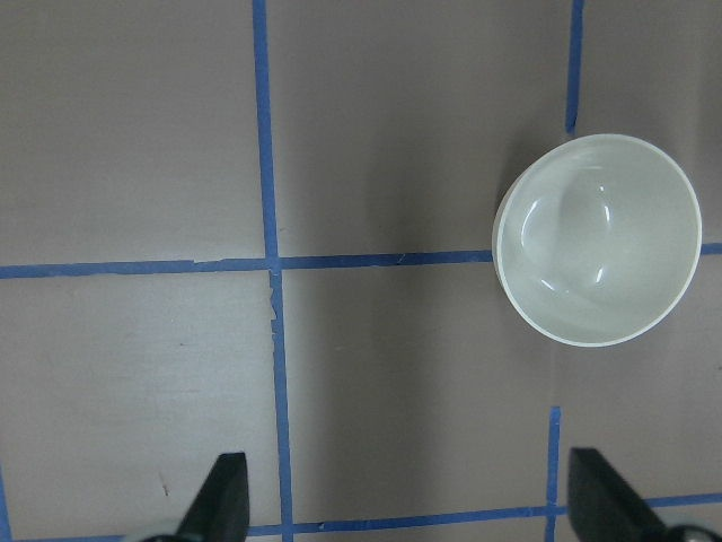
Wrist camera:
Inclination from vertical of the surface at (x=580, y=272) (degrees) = 75
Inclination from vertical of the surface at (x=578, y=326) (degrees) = 18
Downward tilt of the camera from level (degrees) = 80
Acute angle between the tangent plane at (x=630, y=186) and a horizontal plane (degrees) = 71
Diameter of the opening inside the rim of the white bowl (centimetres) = 14.5
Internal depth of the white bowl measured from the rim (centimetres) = 6.9
